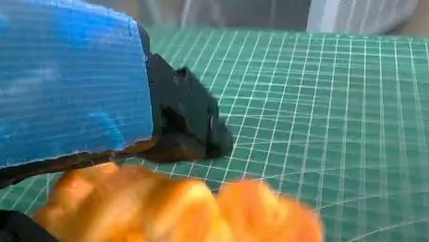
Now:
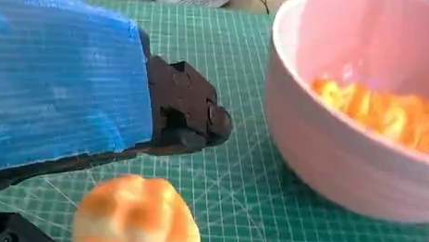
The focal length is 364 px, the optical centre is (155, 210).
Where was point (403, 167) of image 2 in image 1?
out of view
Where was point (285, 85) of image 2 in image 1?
out of view
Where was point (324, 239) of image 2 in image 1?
out of view
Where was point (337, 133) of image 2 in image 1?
out of view
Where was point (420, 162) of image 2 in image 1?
out of view
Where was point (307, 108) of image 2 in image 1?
out of view
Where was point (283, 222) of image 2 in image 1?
out of view
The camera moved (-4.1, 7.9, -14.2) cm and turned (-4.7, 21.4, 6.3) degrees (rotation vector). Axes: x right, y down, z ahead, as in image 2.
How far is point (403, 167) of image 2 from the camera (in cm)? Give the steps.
In image 1: out of view, so can't triangulate
Depth: about 17.3 cm
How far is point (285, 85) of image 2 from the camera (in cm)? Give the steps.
In image 1: out of view, so can't triangulate
Depth: about 20.4 cm
